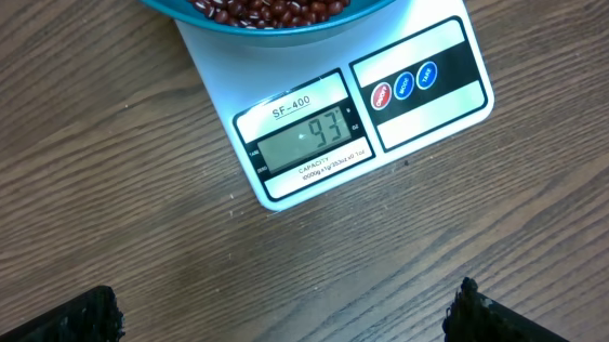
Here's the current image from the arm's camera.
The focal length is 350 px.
left/right shift for the scale located at <331, 105>: Right 1 inch
EE-frame vertical error the scale located at <331, 105>: Up 1 inch
TCP advance needed to reach the scale located at <331, 105>: 5 inches
